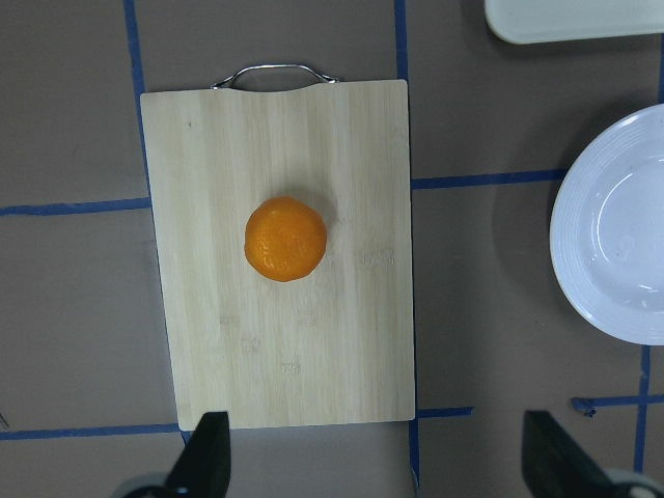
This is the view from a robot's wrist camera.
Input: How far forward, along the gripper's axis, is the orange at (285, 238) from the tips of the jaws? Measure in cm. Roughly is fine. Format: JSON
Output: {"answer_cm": 24}
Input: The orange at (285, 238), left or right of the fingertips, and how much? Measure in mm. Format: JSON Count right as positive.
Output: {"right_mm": -54}
